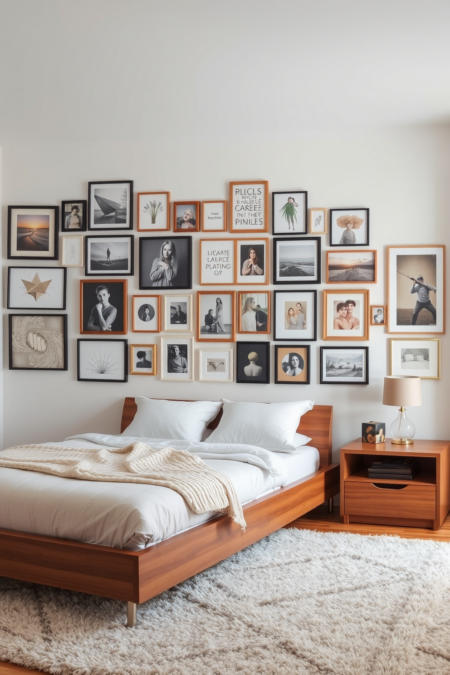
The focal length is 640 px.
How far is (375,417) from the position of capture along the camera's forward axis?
457cm

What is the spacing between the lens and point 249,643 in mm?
2348

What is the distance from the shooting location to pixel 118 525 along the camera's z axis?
2.54 metres

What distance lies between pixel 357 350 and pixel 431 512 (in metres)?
1.22

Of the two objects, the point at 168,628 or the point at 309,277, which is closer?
the point at 168,628

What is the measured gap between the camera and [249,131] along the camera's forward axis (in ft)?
15.5

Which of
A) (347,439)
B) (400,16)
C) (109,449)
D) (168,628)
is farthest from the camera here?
(347,439)

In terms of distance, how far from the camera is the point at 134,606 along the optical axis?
97.1 inches

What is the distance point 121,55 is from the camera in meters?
3.45

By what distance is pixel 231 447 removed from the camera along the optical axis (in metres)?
3.79

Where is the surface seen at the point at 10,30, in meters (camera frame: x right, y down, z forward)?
(-1.07, -1.52, 3.17)

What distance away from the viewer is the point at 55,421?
5.12m

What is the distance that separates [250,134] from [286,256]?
963mm

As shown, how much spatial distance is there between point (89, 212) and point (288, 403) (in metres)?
2.17

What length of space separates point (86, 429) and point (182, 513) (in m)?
2.51

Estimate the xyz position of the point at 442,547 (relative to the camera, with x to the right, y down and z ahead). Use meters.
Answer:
(1.22, 1.18, 3.58)

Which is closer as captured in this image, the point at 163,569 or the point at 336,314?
the point at 163,569

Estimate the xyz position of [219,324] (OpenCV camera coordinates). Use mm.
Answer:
(-40, -101, 4832)

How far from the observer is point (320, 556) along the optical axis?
3391 millimetres

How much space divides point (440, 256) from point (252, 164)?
5.03 feet

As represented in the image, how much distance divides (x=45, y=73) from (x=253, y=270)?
196cm

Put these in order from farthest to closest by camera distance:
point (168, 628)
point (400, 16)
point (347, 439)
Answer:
1. point (347, 439)
2. point (400, 16)
3. point (168, 628)
